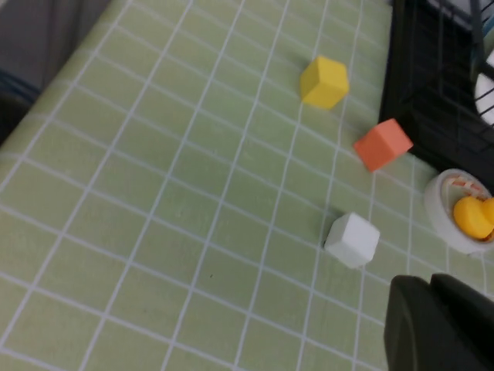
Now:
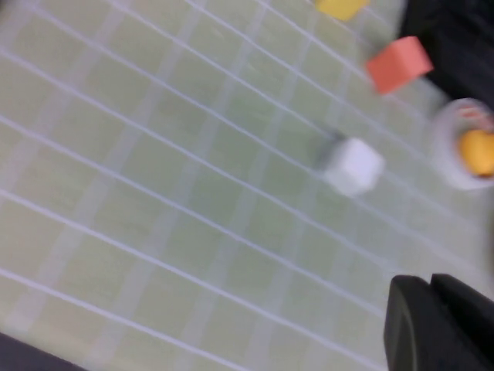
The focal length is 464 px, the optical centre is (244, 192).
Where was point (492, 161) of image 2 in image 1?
[488, 224]
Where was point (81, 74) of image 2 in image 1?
[97, 175]
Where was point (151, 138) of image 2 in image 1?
[163, 227]
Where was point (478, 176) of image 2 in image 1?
[478, 240]
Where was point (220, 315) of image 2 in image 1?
out of view
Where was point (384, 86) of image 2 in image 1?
[372, 164]
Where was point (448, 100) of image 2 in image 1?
[435, 172]
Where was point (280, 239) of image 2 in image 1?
[292, 315]
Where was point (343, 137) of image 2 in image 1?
[342, 213]
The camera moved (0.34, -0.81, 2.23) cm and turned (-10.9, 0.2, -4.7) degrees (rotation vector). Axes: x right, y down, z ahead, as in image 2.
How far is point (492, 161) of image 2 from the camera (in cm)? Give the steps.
Same point in image 1: (488, 224)
Lens distortion: small
Corrected for the turn = (488, 224) rotated by (10.9, -0.2, 4.7) degrees = (486, 155)
Shift in x = 486 - 492 = -6 px, too small to triangulate
Depth by eye ≈ 47.0 cm
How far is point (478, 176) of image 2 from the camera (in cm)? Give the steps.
Same point in image 1: (478, 240)
Lens distortion: small
Corrected for the turn = (478, 240) rotated by (10.9, -0.2, 4.7) degrees = (474, 170)
Shift in y = 170 - 176 = -6 px, too small to triangulate
Depth by eye ≈ 47.2 cm
